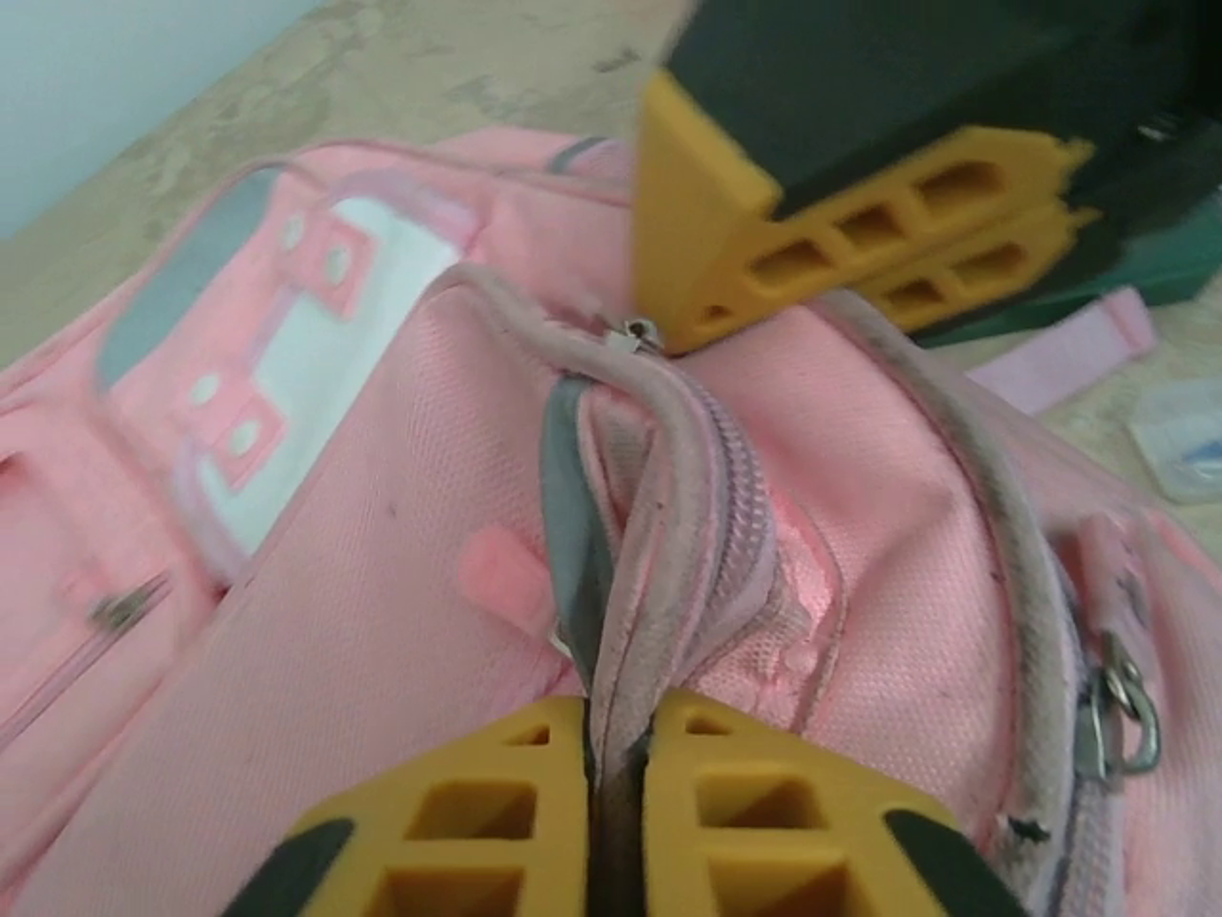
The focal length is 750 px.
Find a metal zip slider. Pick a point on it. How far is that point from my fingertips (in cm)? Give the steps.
Where the fingertips would meet: pixel (609, 725), depth ≈ 9.4 cm
Metal zip slider: pixel (1114, 698), depth ≈ 9.2 cm
Ahead = object depth - fingertip depth = 9.2 - 9.4 = -0.2 cm
Right of the fingertips ≈ 6.3 cm
Down from the fingertips ≈ -0.4 cm
Distance = √(ahead² + right² + down²) = √((-0.2)² + 6.3² + (-0.4)²) = 6.3 cm
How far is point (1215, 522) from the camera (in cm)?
25.1
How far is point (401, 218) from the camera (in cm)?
20.3
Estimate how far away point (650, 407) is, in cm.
9.7
